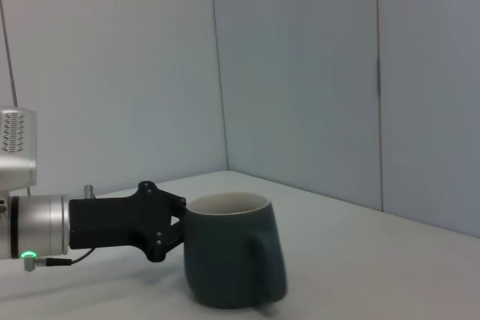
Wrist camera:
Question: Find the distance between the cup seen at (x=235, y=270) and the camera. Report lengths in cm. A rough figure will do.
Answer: Around 45 centimetres.

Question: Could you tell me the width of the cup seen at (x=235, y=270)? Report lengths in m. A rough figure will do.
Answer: Best guess: 0.09 metres.

